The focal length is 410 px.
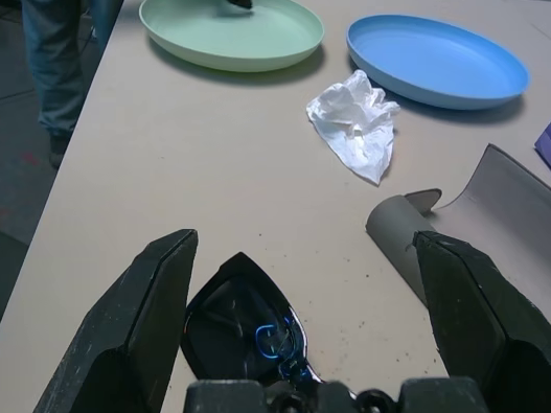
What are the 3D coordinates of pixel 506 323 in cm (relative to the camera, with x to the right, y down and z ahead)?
(4.5, 2.3, 8.0)

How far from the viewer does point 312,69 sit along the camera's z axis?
0.403 metres

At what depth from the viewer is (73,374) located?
0.220 ft

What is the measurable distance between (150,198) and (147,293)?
172mm

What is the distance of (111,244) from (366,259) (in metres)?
0.145

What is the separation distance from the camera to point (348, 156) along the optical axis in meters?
0.308

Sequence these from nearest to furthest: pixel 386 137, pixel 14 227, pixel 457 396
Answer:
1. pixel 457 396
2. pixel 386 137
3. pixel 14 227

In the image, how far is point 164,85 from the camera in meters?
0.341

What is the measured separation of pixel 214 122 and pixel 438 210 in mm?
173

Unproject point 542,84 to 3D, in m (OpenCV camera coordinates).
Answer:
(0.300, -0.138, 0.468)

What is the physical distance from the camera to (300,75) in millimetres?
391

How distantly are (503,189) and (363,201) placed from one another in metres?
0.085

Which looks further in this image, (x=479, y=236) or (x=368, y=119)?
(x=368, y=119)

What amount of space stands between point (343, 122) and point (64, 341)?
0.788ft

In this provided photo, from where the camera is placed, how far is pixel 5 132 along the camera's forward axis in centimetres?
133.6

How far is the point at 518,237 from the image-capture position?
25.4 cm

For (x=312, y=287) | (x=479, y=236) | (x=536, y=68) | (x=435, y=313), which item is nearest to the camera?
(x=435, y=313)

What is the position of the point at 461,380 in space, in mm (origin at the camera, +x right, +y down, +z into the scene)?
(29, 27, 64)

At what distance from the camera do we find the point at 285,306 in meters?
0.185

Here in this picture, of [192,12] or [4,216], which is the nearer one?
[192,12]

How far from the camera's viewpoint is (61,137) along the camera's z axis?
1.196 metres

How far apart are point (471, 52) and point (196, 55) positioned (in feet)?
1.047

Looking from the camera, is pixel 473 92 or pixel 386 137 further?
pixel 473 92
